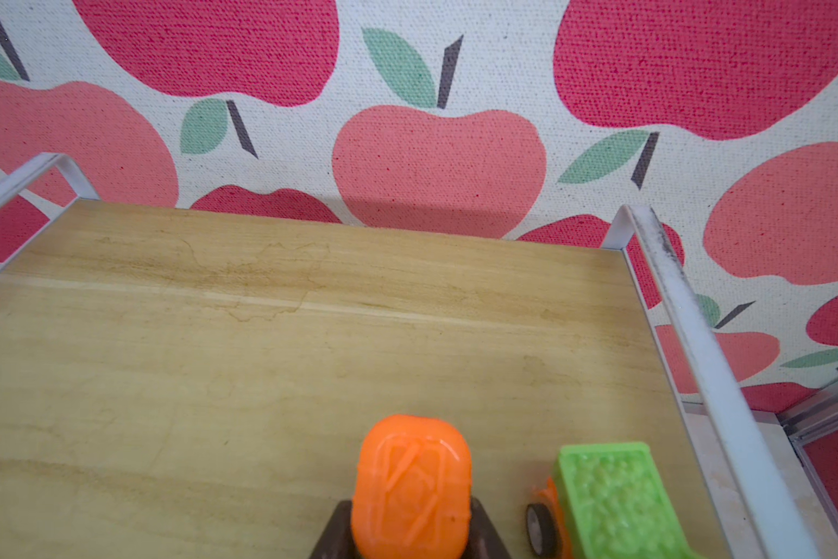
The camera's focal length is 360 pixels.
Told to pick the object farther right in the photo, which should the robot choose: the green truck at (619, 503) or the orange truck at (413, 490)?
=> the green truck
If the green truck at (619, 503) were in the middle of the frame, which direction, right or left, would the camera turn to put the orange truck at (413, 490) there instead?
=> left
